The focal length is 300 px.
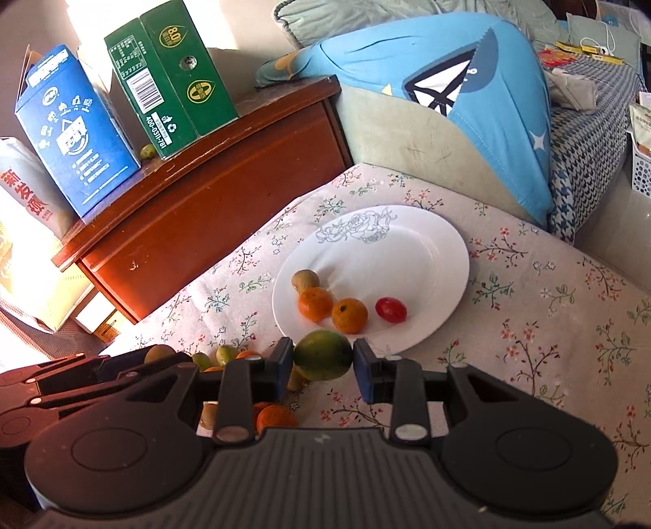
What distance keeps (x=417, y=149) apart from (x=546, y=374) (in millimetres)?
300

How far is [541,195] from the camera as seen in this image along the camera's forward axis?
248 millimetres

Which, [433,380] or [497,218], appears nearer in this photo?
[433,380]

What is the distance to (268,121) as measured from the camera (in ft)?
1.219

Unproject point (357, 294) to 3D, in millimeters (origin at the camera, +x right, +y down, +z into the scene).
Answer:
(35, 21, 296)

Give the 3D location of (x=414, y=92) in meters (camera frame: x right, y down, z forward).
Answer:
(0.105, -0.203, 0.286)

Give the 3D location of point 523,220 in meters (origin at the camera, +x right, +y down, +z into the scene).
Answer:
(0.216, -0.056, 0.268)

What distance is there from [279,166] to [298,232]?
0.112 metres

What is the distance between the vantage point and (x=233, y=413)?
0.212 feet

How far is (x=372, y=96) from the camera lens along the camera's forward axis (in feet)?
1.159

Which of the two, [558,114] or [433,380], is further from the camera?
[558,114]

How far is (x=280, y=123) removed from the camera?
1.295ft

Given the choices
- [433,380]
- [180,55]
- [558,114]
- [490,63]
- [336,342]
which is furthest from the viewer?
[558,114]

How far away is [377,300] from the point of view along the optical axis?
26.2cm

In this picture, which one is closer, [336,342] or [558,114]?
[336,342]

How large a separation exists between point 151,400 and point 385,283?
0.817 ft

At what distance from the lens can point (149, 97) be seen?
0.910ft

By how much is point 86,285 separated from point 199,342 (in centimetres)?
27.8

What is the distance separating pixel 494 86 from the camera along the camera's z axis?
201 mm

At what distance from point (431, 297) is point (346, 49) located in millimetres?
333

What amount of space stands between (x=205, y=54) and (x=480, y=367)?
1.424ft

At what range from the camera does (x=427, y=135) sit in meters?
0.321

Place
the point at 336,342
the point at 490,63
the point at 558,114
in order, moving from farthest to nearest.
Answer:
the point at 558,114, the point at 490,63, the point at 336,342
